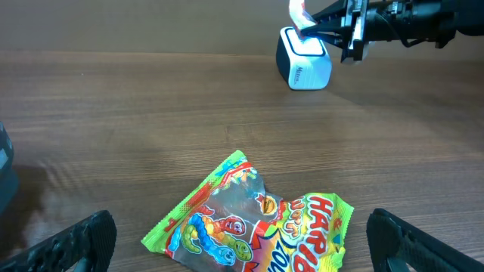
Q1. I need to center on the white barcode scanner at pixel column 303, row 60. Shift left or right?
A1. Right

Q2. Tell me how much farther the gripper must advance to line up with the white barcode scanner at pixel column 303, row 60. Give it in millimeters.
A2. Approximately 409mm

